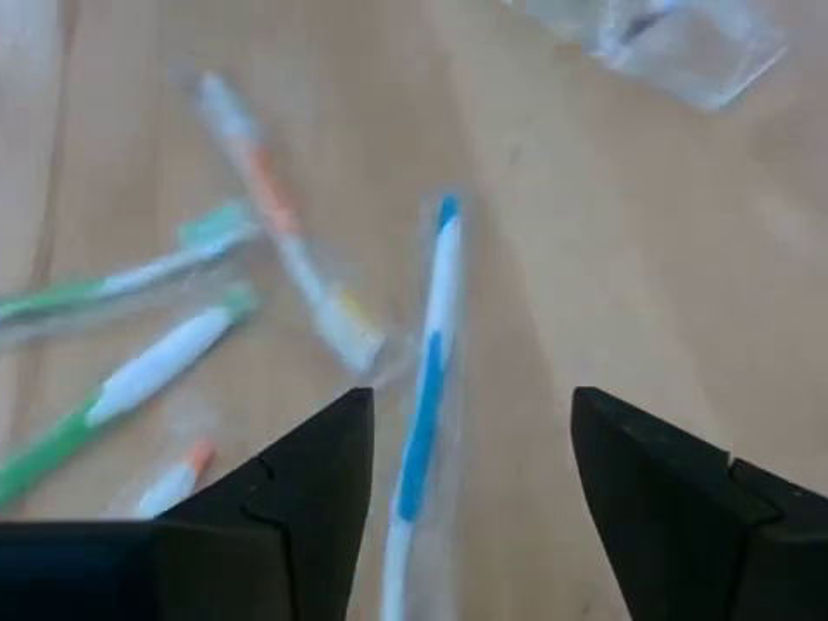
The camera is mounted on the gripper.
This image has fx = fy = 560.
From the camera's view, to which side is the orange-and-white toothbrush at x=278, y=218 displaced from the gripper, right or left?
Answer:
left
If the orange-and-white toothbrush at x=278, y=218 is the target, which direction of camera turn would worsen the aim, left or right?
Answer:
right
